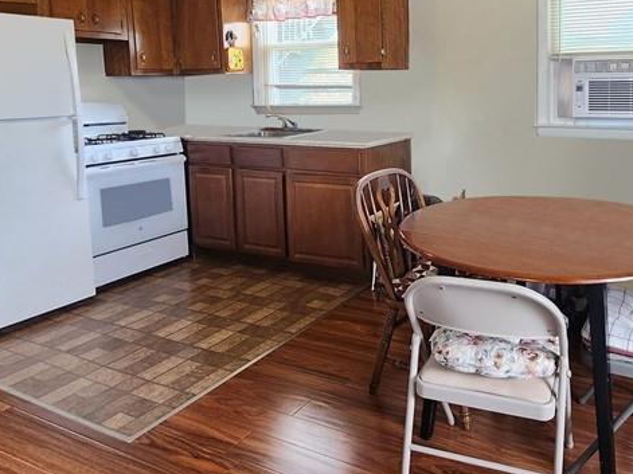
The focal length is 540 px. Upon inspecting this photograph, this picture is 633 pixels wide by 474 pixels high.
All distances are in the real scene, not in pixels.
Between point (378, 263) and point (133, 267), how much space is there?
2243mm

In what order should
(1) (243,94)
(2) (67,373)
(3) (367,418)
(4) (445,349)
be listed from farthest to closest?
(1) (243,94)
(2) (67,373)
(3) (367,418)
(4) (445,349)

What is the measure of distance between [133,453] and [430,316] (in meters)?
1.24

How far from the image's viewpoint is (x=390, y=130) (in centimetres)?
377

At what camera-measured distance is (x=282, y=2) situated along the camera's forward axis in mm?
3826

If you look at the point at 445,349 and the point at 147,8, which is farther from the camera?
the point at 147,8

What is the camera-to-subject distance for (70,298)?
140 inches

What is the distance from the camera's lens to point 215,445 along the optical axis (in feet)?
7.20

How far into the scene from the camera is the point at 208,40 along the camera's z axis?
4220 millimetres

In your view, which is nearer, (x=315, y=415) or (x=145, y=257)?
(x=315, y=415)

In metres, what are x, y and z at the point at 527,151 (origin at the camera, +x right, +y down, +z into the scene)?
(1.34, -0.55, 3.21)

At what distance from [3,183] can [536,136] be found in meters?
2.92

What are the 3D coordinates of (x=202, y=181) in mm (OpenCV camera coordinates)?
(-761, -445, 4165)

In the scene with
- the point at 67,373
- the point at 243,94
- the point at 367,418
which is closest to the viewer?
the point at 367,418

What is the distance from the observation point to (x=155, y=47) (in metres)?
4.26

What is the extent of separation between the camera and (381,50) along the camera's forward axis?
336 cm

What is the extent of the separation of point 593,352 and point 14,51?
10.1 feet

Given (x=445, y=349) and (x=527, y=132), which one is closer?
(x=445, y=349)

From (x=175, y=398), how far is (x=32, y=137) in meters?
1.65

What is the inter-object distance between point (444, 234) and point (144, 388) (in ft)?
4.85

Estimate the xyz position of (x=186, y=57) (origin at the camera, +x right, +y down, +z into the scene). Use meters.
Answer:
(-0.97, -1.44, 4.37)

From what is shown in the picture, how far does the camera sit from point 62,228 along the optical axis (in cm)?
344

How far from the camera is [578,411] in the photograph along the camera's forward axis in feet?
6.94
